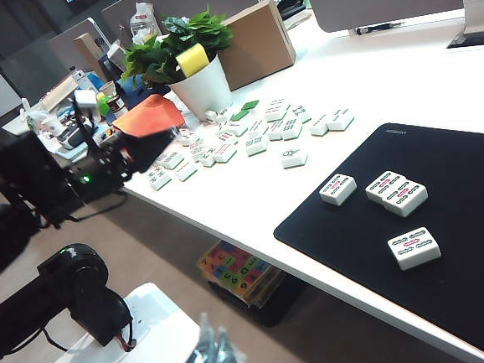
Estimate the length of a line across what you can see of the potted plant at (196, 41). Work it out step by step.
Physical size ≈ 20.6 cm
Edge pixels: (171, 89), (211, 15)
Size in pixels = √((211 − 171)² + (89 − 15)²) = 84 px
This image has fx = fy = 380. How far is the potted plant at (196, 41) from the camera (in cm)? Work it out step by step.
Depth = focal length × physical size / size in pixels = 380 × 20.6 / 84 = 93.2 cm
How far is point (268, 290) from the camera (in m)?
1.32
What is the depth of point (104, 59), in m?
1.77
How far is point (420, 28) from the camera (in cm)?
87.9
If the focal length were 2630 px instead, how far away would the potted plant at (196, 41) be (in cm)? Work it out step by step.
Depth = focal length × physical size / size in pixels = 2630 × 20.6 / 84 = 645.0 cm
